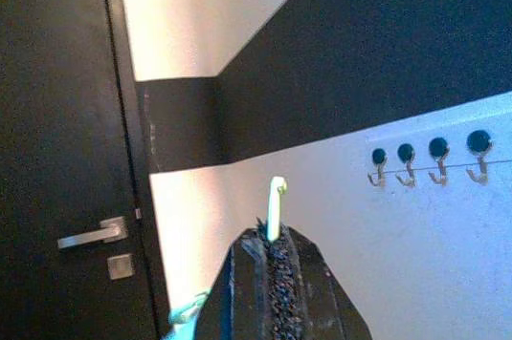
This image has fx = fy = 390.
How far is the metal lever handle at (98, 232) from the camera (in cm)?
92.9
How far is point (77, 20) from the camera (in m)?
0.971
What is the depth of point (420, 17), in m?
0.383
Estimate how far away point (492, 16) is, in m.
0.312
